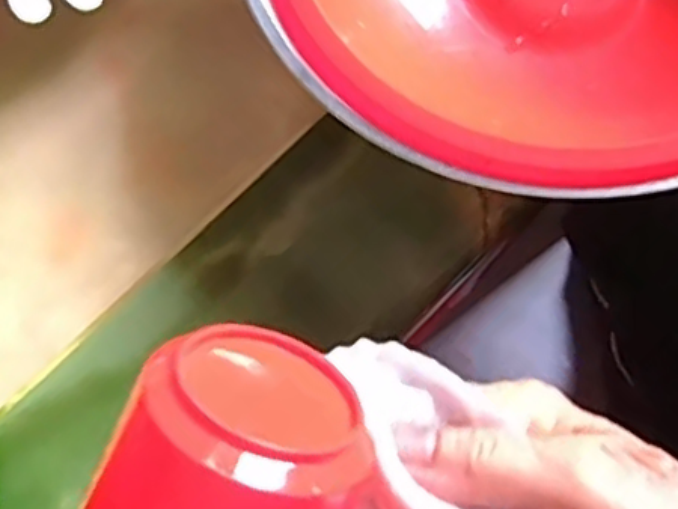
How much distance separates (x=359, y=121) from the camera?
33.2 centimetres

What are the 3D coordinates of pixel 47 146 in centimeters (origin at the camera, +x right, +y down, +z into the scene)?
(-13.8, -5.3, 42.8)

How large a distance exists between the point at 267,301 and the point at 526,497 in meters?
0.178

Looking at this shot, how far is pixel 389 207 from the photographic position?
0.399 m

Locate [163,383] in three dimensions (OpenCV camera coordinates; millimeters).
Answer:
(-42, 31, 228)

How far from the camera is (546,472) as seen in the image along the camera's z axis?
246 mm

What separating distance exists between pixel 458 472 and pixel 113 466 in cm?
9.4

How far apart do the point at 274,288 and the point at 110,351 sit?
76mm

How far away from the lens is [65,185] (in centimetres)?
42.2

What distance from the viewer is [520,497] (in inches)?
9.80

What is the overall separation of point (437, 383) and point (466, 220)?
136 millimetres

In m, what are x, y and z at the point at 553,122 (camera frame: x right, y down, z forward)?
(0.097, -0.059, 0.381)

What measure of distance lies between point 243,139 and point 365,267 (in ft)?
0.274

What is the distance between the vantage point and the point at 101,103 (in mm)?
427

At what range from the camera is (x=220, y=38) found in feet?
1.374

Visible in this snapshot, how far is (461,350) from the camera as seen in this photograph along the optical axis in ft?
2.814

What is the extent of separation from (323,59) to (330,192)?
7.9cm

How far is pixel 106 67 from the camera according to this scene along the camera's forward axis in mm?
430
